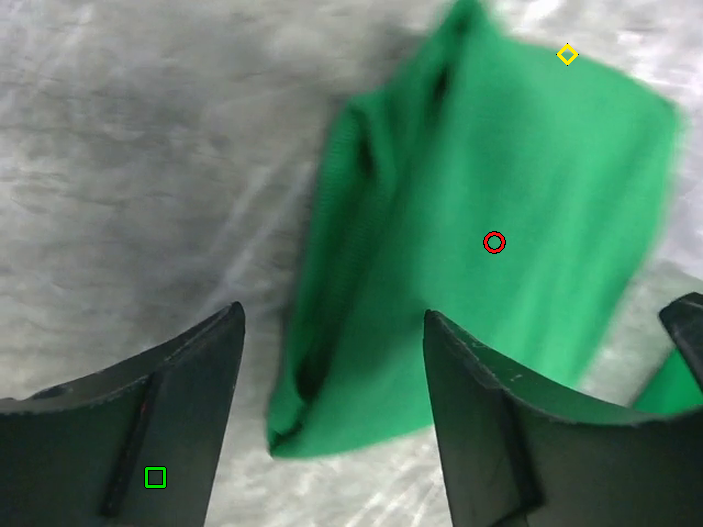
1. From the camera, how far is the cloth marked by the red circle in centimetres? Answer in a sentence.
That's 15.8 cm.
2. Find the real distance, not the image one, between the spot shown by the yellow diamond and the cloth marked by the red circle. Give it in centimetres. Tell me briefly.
Estimated: 8.6 cm.
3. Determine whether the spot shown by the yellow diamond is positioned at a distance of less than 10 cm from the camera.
no
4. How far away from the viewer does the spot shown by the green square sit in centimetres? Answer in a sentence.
I'd estimate 8.4 cm.
